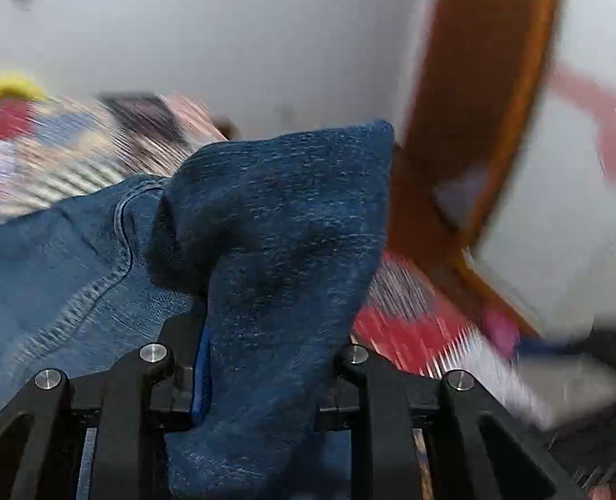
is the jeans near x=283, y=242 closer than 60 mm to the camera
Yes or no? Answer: no
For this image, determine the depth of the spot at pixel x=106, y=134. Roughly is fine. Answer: around 445 mm
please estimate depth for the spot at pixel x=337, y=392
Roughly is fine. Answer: around 80 mm
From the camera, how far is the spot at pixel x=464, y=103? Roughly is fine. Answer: around 1637 mm
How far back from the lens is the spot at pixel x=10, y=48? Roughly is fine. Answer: around 734 mm
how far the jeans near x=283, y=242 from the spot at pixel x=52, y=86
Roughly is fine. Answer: around 1370 mm
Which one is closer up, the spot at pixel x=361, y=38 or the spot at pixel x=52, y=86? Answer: the spot at pixel x=52, y=86
